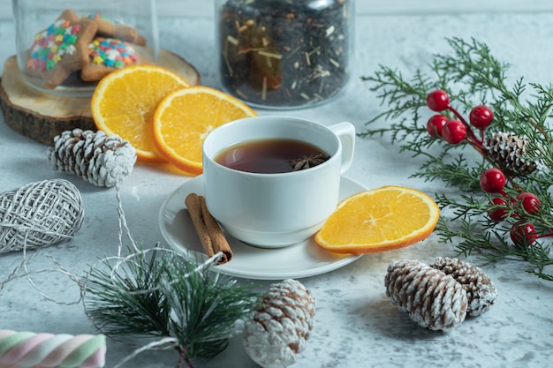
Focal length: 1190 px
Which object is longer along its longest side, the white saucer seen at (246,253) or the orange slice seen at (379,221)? The white saucer
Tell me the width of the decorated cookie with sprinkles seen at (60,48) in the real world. ~61 millimetres
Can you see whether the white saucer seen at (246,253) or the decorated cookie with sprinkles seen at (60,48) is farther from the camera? The decorated cookie with sprinkles
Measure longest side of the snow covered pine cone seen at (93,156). ~64 millimetres
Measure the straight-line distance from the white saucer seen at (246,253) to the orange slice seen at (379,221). ~91 millimetres
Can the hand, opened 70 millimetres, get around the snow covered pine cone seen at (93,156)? Yes
